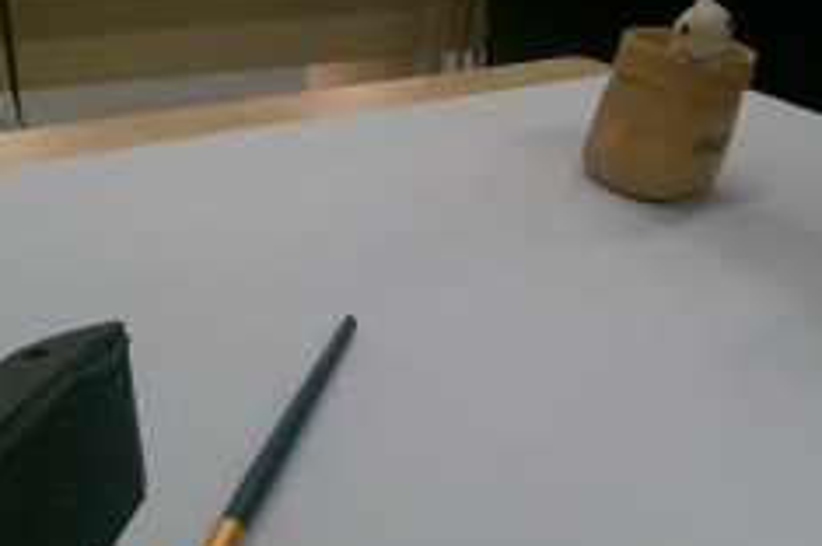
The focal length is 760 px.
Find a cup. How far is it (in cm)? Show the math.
Position in the image: (669, 117)
Edge pixels: (612, 73), (737, 118)
Size in pixels = √((737 − 612)² + (118 − 73)²) = 133 px
Real size ≈ 7.1 cm
Depth = focal length × real size ÷ size in pixels = 760 × 7.1 ÷ 133 = 40.6 cm
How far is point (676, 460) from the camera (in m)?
0.246
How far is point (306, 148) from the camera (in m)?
0.427
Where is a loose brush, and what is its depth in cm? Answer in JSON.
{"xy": [246, 491], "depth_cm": 20.3}
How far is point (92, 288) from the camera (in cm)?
28.6
